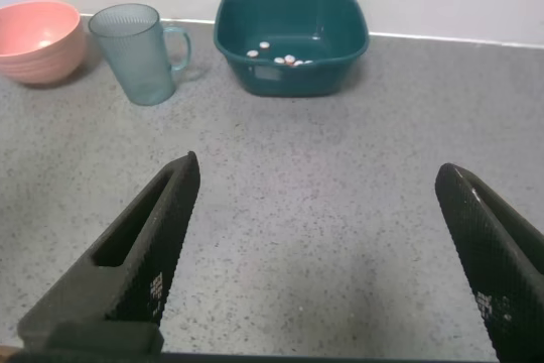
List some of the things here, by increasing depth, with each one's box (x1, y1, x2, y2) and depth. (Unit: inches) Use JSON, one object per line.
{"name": "blue transparent mug", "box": [89, 4, 191, 106], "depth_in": 14.9}
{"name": "teal plastic container", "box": [215, 0, 369, 97], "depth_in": 21.0}

